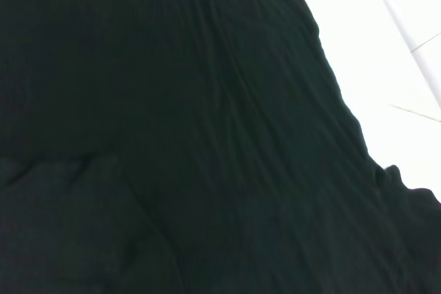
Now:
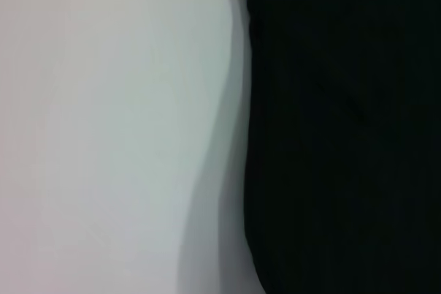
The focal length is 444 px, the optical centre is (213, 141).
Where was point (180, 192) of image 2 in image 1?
out of view
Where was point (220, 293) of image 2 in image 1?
out of view
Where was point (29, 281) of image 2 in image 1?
out of view
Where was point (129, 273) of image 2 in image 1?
out of view
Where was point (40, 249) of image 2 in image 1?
out of view
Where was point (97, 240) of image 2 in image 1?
out of view
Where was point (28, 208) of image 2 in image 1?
out of view
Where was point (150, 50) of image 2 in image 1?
out of view
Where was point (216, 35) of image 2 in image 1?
out of view
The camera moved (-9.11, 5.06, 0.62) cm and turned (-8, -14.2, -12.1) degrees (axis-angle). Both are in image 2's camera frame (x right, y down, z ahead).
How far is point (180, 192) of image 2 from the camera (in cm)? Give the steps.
In image 1: out of view, so can't triangulate
Estimated depth ≈ 19.2 cm
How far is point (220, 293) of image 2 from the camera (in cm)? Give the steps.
In image 1: out of view, so can't triangulate
Estimated depth ≈ 19.0 cm
